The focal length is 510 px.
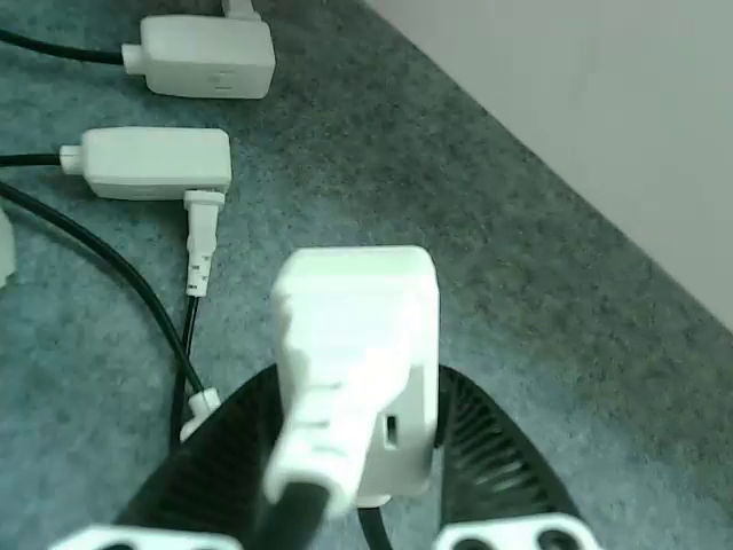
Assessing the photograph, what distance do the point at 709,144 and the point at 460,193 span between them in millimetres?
113

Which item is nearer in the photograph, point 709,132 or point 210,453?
point 210,453

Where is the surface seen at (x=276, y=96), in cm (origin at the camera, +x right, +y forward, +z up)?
(-4.8, 24.0, 8.3)

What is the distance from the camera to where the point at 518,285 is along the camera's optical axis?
271 mm

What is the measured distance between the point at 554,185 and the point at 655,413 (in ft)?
0.459

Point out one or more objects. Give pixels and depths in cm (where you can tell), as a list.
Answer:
- pale wall [594,115]: 25.2 cm
- white plug [361,321]

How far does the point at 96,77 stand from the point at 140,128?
4.6 centimetres

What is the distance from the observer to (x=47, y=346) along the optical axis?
18.3cm

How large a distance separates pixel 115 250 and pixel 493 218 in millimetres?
180

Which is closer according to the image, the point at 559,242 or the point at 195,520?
the point at 195,520

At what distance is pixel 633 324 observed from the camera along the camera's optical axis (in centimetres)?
29.8

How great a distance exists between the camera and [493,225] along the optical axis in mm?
273

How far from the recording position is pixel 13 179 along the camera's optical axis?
0.190m

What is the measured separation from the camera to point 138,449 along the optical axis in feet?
0.611

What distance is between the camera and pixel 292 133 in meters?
0.239

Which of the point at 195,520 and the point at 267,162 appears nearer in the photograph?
the point at 195,520

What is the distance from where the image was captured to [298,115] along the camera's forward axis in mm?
242

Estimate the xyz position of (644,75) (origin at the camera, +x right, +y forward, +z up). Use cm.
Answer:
(11.4, 22.3, 8.6)
